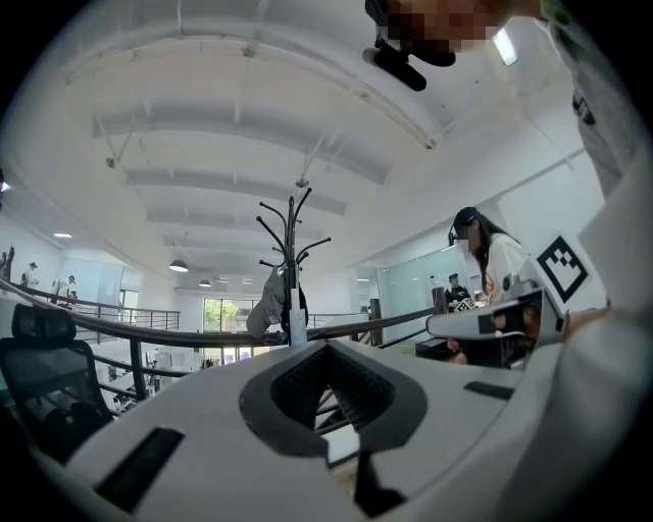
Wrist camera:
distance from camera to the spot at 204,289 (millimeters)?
5084mm
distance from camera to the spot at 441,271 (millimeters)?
3325mm
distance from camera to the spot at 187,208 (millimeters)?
3193mm
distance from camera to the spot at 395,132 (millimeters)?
2082mm
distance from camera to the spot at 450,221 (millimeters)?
2051mm
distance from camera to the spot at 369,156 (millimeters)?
2638mm
